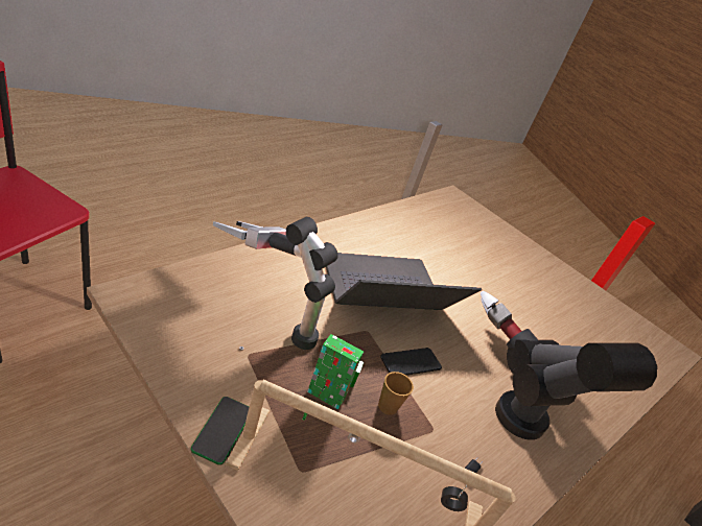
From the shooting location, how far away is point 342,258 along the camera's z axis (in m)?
1.742

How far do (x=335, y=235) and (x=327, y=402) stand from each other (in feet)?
2.288

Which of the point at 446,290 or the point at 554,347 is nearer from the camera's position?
the point at 554,347

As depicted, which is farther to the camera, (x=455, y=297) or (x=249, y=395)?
(x=455, y=297)

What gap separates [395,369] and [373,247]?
533mm

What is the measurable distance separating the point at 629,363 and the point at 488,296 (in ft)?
1.618

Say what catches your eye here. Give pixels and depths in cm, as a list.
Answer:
- phone (411, 361): 147.1 cm
- cup (391, 399): 128.1 cm
- laptop (387, 290): 147.0 cm

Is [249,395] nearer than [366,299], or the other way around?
[249,395]

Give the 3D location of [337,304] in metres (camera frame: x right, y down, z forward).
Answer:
(-0.038, 0.118, 1.582)

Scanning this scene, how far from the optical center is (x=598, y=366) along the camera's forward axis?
3.712 ft

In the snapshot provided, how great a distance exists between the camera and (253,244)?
4.344ft

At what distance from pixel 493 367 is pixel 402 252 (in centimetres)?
51.0

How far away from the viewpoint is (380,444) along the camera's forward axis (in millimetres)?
1036

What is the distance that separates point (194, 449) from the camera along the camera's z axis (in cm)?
110.9

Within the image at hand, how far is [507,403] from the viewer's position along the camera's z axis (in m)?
1.411

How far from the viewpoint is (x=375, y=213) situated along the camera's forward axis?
2.028 metres

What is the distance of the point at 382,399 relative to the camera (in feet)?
4.279

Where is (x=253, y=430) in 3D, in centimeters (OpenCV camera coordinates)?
(-20.4, 35.0, 113.7)
